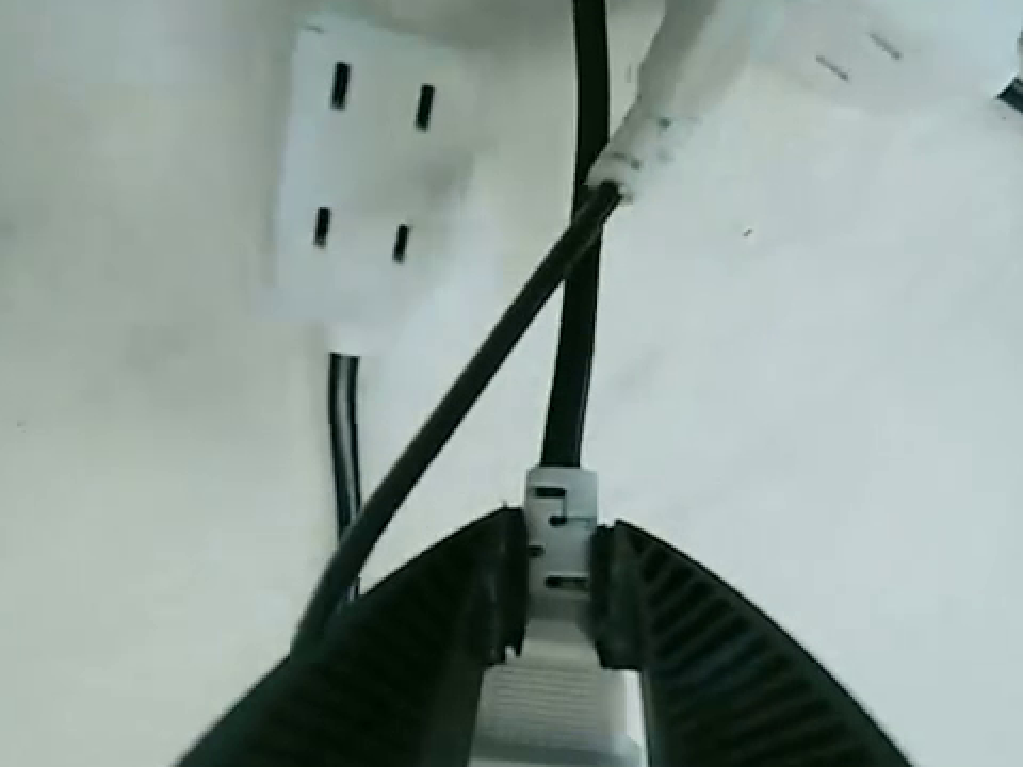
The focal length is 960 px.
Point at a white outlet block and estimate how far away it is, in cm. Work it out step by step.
Position in the image: (380, 141)
Endpoints: (282, 172), (466, 193)
Span in pixels = sqrt((466 - 282)^2 + (193 - 172)^2) = 185 px
True span: about 2.8 cm
Depth = focal length * true span / span in pixels = 960 * 2.8 / 185 = 14.5 cm
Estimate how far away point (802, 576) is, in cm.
21.6
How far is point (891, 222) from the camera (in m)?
0.18
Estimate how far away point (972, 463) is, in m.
0.21
